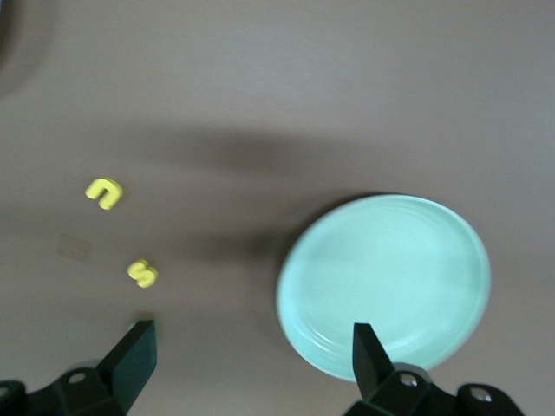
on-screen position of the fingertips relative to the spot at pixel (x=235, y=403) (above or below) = above
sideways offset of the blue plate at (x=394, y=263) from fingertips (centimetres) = right by 12
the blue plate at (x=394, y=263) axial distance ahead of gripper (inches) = 6
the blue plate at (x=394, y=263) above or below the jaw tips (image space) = above
